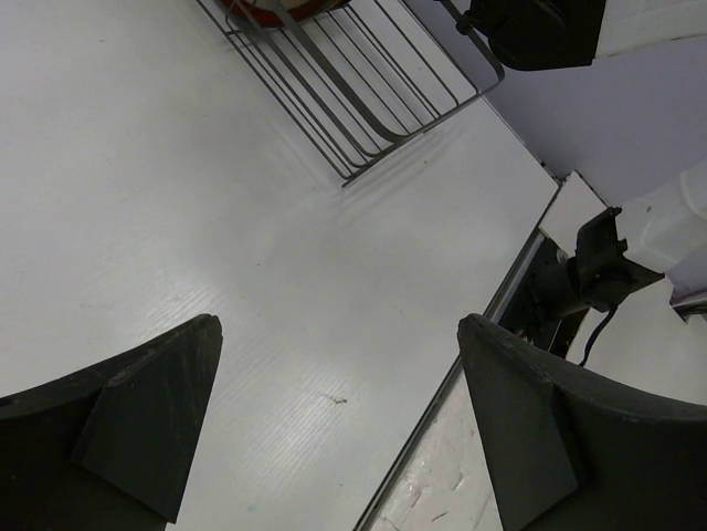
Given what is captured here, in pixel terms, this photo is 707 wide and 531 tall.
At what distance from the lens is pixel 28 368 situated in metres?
0.273

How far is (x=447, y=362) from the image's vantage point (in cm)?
44.8

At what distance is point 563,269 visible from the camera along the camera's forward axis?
0.510 metres

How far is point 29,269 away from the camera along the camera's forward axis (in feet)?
0.964

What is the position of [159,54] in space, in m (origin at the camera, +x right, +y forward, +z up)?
(-0.190, 0.413, 0.209)

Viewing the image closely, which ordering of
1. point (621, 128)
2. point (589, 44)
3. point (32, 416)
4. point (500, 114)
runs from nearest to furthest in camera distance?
point (32, 416) → point (589, 44) → point (621, 128) → point (500, 114)

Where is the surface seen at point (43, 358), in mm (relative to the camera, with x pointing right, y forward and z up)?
(-204, 279, -57)

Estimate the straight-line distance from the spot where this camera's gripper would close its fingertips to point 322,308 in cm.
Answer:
25.0

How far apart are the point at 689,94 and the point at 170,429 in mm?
757

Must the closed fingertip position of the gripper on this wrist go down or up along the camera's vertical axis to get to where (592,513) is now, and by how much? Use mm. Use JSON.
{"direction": "down", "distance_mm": 24}

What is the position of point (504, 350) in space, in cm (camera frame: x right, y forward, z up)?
(3.7, 10.7, -1.9)

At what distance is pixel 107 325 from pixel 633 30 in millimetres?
392

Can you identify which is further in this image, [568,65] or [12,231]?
[12,231]

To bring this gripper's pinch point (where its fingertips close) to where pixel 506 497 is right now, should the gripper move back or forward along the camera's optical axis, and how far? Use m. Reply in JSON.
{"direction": "back", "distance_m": 0.042}

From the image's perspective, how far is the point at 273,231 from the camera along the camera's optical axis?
0.402 meters

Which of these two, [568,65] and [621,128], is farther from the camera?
[621,128]

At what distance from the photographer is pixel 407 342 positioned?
0.431 m

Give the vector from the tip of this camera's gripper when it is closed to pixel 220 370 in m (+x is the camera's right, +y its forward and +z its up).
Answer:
(-0.099, 0.182, -0.059)

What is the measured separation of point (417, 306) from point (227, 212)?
8.32 inches

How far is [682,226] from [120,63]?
529 mm

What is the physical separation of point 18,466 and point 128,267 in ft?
0.968

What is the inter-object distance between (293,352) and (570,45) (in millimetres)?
297

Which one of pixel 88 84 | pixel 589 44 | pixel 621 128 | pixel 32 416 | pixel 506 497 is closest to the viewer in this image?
pixel 32 416

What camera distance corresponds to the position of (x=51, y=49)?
361mm

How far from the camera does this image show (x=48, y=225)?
12.20 inches

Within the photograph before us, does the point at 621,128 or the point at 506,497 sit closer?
the point at 506,497

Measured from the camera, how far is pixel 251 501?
309 millimetres
